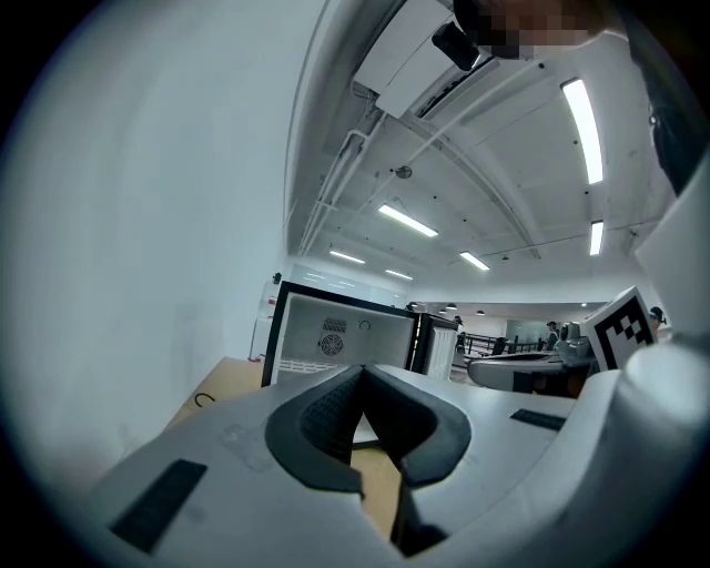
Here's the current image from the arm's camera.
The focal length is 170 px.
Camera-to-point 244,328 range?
Approx. 1.23 m
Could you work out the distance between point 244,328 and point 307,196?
Approx. 2.64 m
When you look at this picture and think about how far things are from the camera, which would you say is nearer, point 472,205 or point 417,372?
Point 417,372
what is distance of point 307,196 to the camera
Approx. 2.91 m
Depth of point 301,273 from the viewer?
Approx. 4.55 m
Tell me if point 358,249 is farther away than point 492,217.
Yes
